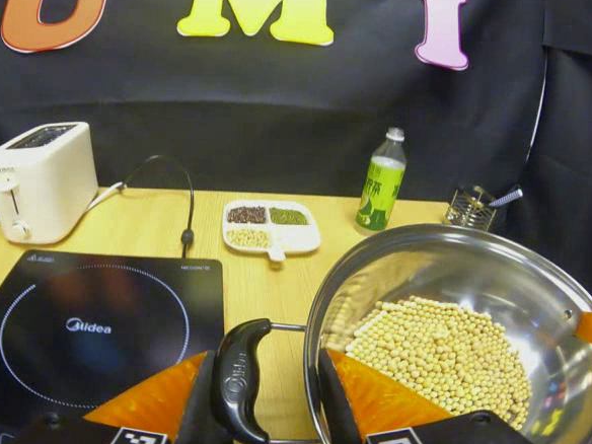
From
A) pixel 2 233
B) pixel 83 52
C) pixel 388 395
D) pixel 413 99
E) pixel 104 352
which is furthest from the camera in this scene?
pixel 413 99

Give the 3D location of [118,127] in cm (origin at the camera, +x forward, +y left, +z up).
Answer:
(58.9, 37.6, 23.0)

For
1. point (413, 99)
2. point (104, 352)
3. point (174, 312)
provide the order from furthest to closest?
1. point (413, 99)
2. point (174, 312)
3. point (104, 352)

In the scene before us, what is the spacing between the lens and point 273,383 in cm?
25.9

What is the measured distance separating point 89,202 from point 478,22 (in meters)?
1.011

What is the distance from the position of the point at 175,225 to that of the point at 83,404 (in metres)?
0.354

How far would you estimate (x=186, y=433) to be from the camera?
0.075 meters

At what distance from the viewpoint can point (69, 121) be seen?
0.544m

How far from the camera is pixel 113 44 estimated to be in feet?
1.611

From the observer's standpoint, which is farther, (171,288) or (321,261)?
(321,261)

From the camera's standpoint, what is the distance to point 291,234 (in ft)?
1.562

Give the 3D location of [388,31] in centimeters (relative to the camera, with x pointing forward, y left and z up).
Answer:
(60.2, -22.0, 49.0)

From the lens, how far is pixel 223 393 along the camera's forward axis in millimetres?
107

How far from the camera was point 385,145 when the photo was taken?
0.481 m

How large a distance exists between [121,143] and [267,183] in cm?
35.4

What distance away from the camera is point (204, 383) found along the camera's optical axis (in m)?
0.109

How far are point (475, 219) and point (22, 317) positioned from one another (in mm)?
652

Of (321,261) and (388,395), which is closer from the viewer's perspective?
(388,395)

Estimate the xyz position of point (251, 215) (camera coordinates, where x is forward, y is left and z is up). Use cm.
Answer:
(50.9, 7.0, 1.2)

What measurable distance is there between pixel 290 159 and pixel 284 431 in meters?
0.631

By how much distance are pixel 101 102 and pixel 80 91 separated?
0.200 ft

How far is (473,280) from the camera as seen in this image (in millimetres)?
231

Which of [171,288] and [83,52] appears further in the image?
[83,52]
